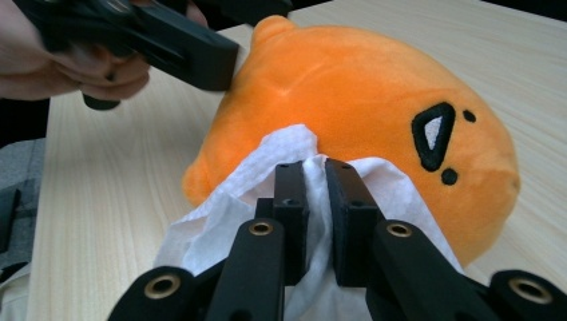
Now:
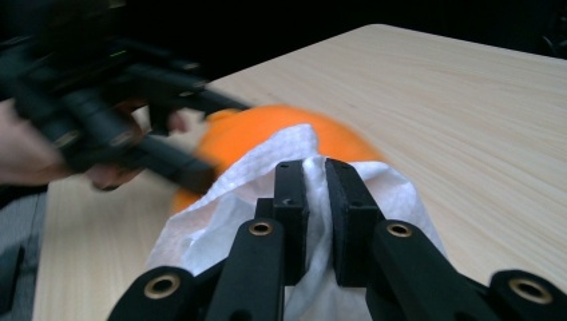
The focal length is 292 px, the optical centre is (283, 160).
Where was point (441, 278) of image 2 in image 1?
on the gripper
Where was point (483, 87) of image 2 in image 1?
[531, 59]
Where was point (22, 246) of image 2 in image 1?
[18, 189]
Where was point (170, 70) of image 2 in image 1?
moved
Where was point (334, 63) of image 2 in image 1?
[364, 21]
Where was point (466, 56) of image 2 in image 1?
[511, 25]
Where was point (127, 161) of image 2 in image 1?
moved
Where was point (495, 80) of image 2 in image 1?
[545, 52]
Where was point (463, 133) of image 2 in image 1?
[508, 105]
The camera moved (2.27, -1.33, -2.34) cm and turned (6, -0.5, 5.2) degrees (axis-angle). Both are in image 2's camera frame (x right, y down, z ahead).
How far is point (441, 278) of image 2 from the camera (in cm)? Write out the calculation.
Match in image 1: it moves with the camera, so can't triangulate
Depth ≈ 4.9 cm
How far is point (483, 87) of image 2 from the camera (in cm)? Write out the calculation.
Match in image 1: (531, 59)
Lens distortion: small
Without the rotation = (531, 59) rotated by (-6, 0.5, -5.2) degrees = (518, 70)
Parallax in x = 518 - 483 = 35 px
Pixels from centre = 518 - 283 = 235 px
Depth = (focal length * move right - pixels from centre * move ahead) / parallax = (292 * 2.27 - 235 * (-2.34)) / 35 = (662.84 - (-549.9)) / 35 = 1212.74 / 35 = 34.6 cm
